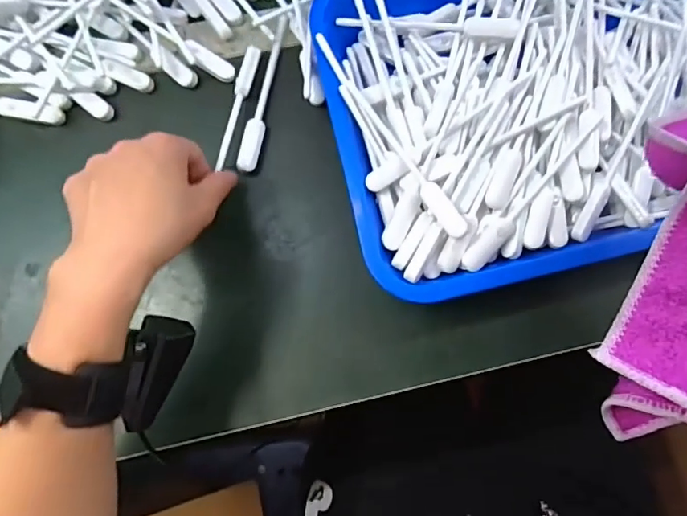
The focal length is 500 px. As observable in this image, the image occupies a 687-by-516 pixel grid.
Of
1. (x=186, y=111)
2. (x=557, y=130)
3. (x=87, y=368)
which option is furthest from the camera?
(x=186, y=111)

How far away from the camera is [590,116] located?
0.341m

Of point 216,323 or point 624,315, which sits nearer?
point 624,315

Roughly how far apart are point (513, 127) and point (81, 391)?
0.317m

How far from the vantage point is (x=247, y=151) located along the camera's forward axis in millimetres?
415

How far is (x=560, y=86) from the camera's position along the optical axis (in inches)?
13.85

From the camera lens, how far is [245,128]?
16.49 inches

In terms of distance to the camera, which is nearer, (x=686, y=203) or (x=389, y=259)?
(x=686, y=203)

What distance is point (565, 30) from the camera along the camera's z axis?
0.357m

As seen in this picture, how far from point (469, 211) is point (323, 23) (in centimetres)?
18.7

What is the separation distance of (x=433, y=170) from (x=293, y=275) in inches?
5.36

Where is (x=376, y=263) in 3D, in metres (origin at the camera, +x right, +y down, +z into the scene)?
(0.025, 0.003, 0.354)

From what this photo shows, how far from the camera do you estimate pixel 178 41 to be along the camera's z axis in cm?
42.4

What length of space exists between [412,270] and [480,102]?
0.459 feet

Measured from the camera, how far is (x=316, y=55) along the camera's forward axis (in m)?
0.390

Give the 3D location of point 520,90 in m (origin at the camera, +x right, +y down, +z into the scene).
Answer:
(0.134, -0.127, 0.362)

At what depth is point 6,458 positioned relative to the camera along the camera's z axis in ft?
0.929

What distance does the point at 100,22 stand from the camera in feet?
1.446

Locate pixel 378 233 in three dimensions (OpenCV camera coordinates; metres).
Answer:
(0.027, -0.018, 0.364)

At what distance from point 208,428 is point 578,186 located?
33.9 centimetres

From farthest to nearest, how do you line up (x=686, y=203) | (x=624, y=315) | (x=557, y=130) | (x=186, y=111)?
(x=186, y=111) → (x=557, y=130) → (x=624, y=315) → (x=686, y=203)

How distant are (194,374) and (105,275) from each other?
0.504 feet

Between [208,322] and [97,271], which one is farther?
[208,322]
